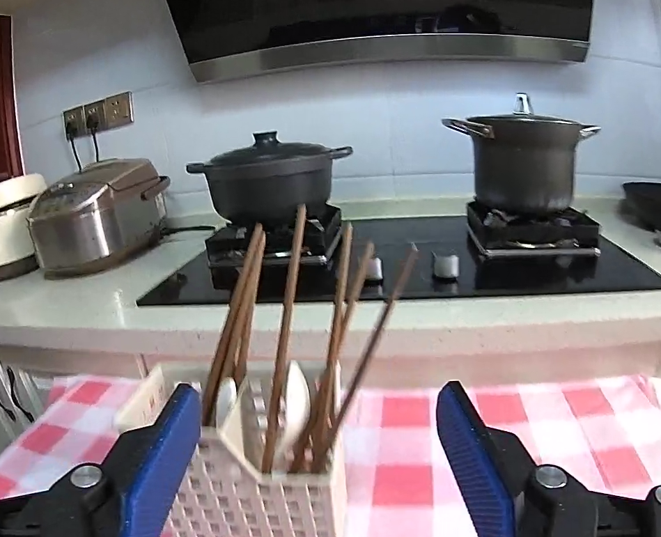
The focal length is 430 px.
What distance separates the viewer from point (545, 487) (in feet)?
0.233

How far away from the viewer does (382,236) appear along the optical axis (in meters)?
0.825

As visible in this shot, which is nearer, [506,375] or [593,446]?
[593,446]

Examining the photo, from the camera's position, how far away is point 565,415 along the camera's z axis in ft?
1.373

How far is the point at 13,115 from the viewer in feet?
3.517

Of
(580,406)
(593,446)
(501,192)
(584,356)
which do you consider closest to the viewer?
(593,446)

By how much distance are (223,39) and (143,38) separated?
0.329m

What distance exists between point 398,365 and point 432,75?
0.726 m

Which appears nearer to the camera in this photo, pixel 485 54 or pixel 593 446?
pixel 593 446

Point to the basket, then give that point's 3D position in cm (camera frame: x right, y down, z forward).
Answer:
(258, 504), at (-4.9, 16.3, 26.2)

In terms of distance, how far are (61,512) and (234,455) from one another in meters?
0.193

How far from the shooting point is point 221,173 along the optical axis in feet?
2.269

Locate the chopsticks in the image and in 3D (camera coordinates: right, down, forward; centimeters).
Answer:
[285,327], at (-2.8, 3.7, 26.8)

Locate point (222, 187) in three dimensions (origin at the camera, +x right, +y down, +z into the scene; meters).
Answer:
(-0.182, -0.138, 0.708)

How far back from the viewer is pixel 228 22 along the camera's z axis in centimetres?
79.5

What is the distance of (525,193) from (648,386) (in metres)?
0.353

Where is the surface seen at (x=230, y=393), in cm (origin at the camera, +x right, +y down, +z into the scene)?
(-7.0, 8.7, 28.9)

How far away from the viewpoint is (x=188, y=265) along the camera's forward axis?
2.492 ft

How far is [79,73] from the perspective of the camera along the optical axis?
1.021m
